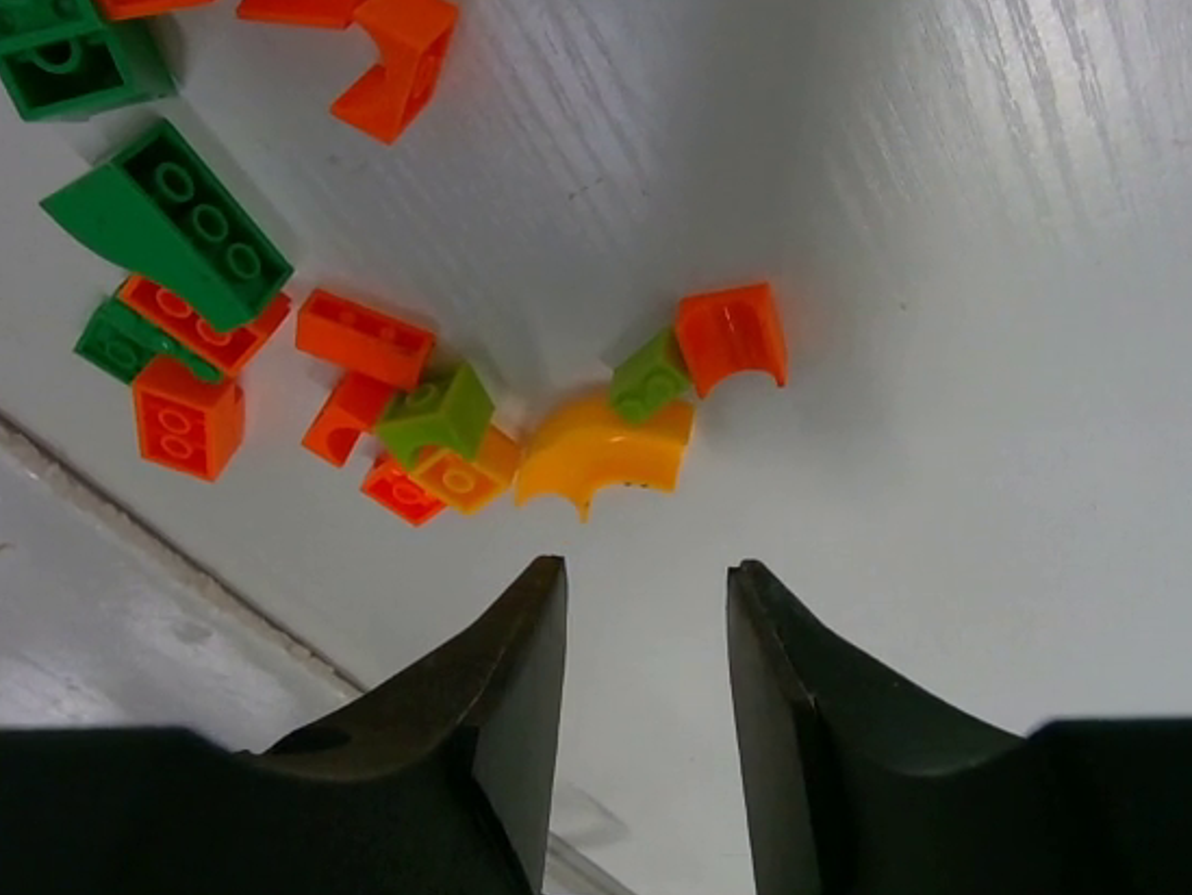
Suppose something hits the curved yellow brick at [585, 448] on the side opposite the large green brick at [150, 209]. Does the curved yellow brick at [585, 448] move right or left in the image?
Left.

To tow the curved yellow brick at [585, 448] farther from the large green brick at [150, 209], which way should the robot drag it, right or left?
Right.

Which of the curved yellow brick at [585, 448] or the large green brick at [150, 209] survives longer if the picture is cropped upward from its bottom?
The large green brick.

